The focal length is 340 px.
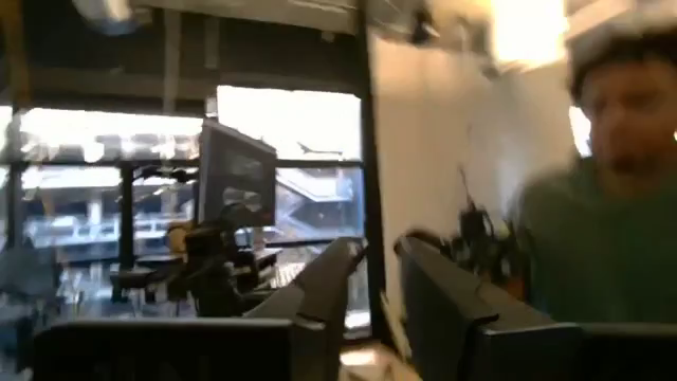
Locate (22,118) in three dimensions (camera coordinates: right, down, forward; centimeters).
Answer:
(-191.1, -45.6, 203.2)

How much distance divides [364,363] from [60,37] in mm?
2672

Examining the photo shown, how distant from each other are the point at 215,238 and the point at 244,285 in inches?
3.72

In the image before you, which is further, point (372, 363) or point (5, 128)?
point (5, 128)

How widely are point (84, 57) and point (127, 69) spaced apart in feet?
0.826

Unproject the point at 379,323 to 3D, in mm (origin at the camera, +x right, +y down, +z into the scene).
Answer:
(89, 307, 813)

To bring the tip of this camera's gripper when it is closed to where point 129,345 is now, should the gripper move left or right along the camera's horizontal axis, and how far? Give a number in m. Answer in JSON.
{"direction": "left", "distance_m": 0.032}

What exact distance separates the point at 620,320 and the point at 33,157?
2.763 metres

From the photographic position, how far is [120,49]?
87.42 inches

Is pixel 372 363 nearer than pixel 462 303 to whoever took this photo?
No

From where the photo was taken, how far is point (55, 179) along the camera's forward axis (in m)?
2.079

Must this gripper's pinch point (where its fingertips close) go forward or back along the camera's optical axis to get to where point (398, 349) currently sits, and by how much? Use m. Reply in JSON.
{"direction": "forward", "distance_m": 0.628}

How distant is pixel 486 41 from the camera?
1.528 meters

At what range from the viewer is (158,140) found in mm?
2228

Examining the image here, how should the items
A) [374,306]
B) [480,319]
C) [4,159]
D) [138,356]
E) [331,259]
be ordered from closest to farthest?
[138,356]
[480,319]
[331,259]
[374,306]
[4,159]

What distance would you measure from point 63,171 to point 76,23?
0.953 metres

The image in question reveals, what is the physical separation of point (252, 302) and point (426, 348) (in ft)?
1.743

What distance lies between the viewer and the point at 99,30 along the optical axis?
2.198m

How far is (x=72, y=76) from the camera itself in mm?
2127

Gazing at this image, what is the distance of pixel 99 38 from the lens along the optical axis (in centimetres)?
219.3

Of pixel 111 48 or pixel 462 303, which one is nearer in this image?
pixel 462 303

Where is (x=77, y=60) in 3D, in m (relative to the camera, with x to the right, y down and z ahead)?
(-1.670, -0.843, 2.143)

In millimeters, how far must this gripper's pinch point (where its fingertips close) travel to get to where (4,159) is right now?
2753

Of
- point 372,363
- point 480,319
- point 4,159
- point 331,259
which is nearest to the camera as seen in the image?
point 480,319

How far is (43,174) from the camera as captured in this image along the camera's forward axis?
2064 mm

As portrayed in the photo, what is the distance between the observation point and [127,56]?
2.228 metres

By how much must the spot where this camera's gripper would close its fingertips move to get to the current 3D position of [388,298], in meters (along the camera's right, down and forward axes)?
(0.104, 0.234, 0.718)
